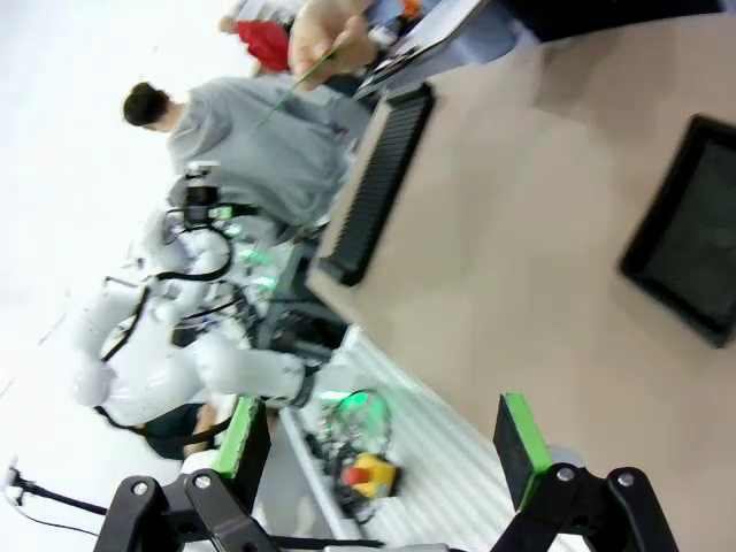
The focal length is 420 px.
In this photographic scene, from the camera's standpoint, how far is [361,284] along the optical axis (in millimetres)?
862

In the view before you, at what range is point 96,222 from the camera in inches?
158.71

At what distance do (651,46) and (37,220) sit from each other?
212.13 inches

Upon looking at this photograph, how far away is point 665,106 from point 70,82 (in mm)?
5215

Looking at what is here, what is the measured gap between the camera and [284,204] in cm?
161.3

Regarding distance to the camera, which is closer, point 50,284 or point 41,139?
point 41,139

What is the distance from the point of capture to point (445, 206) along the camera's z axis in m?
0.680

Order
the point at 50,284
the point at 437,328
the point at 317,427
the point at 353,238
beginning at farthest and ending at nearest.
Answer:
1. the point at 50,284
2. the point at 317,427
3. the point at 353,238
4. the point at 437,328

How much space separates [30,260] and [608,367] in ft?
18.042

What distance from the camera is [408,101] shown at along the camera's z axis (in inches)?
34.86

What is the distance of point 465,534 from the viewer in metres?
0.593

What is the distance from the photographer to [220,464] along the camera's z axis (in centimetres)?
10.4

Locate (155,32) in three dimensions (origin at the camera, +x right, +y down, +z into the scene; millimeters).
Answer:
(-2398, -2829, 3623)

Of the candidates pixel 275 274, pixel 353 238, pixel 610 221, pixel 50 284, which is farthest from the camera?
pixel 50 284

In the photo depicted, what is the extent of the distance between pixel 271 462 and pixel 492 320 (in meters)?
1.011

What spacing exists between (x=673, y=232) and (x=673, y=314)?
3.28 inches

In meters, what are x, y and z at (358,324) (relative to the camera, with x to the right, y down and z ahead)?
(-0.021, 0.081, 0.821)

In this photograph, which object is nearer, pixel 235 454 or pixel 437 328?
pixel 235 454

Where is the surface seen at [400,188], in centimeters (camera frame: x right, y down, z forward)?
(6.6, -19.9, 84.3)

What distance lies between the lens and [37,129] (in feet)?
11.078

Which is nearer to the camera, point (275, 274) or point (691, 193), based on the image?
point (691, 193)

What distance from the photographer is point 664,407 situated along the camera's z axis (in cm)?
28.3

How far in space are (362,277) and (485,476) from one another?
0.461 metres
